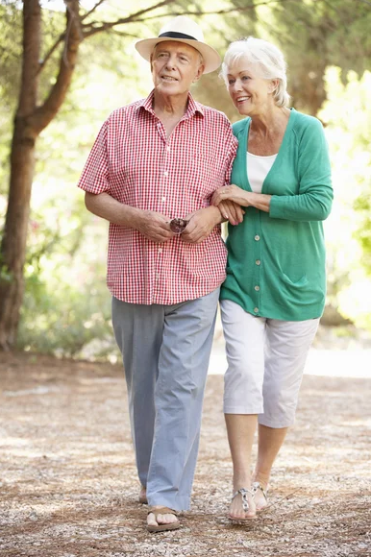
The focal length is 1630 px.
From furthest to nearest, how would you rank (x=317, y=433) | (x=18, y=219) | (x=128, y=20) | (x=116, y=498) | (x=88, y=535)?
(x=18, y=219) → (x=128, y=20) → (x=317, y=433) → (x=116, y=498) → (x=88, y=535)

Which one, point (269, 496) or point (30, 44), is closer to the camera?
point (269, 496)

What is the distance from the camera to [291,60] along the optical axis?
65.2 feet

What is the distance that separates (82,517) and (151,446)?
50 cm

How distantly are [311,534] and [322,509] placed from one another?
70 centimetres

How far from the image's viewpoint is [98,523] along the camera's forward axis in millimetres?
6161

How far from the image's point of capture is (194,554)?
17.6 ft

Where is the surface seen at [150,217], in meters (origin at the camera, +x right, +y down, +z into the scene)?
(-0.13, -0.23, 6.13)

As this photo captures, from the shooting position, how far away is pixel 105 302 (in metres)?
18.5

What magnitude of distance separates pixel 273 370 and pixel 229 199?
0.73m

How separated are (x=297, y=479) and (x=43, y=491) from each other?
1227mm

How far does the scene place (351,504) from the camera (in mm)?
6591

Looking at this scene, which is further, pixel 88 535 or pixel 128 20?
pixel 128 20

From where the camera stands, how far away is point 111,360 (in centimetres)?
1847

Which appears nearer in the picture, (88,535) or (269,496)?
(88,535)

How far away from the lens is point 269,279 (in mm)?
6370

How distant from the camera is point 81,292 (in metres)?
21.0

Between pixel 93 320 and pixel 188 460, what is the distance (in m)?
11.8

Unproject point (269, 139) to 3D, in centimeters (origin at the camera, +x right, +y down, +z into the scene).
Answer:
(34, -56, 652)

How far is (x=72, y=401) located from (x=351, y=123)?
4.71 metres

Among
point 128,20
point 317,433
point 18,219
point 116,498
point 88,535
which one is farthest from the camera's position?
point 18,219

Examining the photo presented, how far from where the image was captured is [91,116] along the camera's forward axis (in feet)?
76.5

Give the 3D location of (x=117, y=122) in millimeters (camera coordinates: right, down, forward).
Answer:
(-271, -624, 6517)
